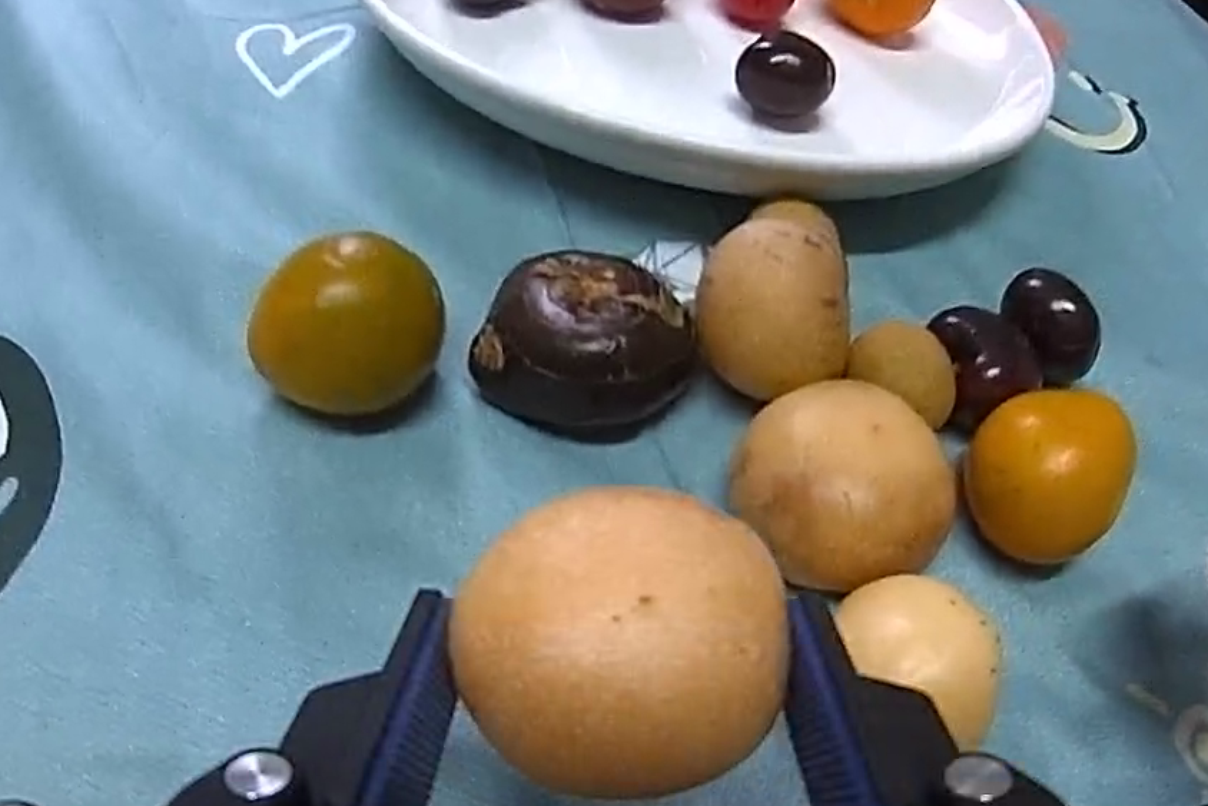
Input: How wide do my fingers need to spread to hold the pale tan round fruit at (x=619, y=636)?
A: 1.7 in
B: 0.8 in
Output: A
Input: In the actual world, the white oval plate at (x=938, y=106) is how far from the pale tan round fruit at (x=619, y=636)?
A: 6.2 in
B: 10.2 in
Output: B
